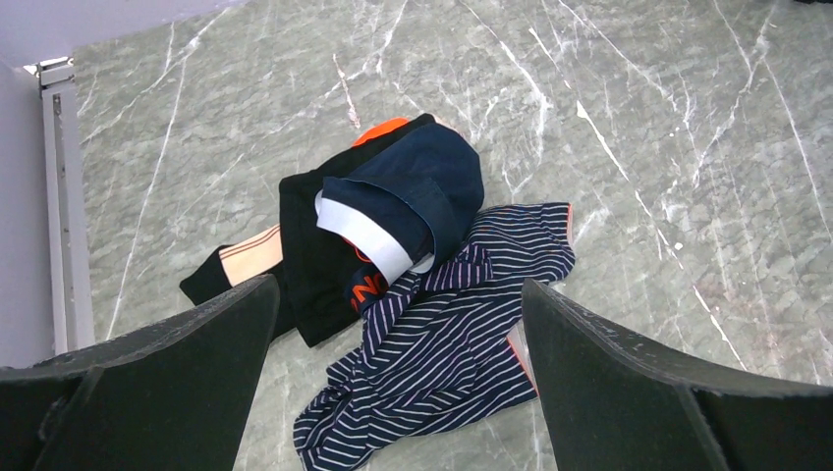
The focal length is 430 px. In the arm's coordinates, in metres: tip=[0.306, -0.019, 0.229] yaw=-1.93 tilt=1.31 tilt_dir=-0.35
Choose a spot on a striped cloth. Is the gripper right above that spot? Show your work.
Striped cloth: pixel (432, 375)
Where the gripper would land: (413, 358)
Offset right in the image ≈ 0.013 m
Offset up in the image ≈ -0.010 m
Image right, in the arm's axes = (cos(yaw), sin(yaw)) = (cos(-1.93), sin(-1.93)) = (-0.352, -0.936)
Image up, in the arm's axes = (-sin(yaw), cos(yaw)) = (0.936, -0.352)
Move = offset right · image right + offset up · image up = 0.013 · (-0.352, -0.936) + (-0.010) · (0.936, -0.352) = (-0.014, -0.009) m
New position = tip + move = (0.306, -0.019) + (-0.014, -0.009) = (0.292, -0.028) m
Distance to move = √((-0.014)² + (-0.009)²) = 0.017 m
Lined up (within 0.02 m)? 0.017 < 0.02, so yes
